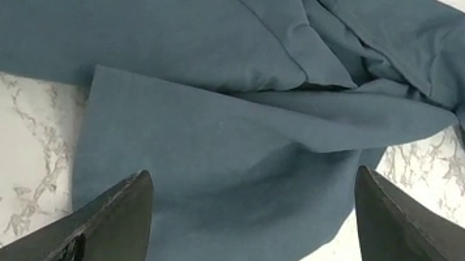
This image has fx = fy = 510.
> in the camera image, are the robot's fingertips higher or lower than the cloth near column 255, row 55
lower
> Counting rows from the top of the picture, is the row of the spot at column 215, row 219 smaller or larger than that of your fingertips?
larger
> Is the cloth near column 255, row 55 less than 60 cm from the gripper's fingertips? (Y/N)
Y
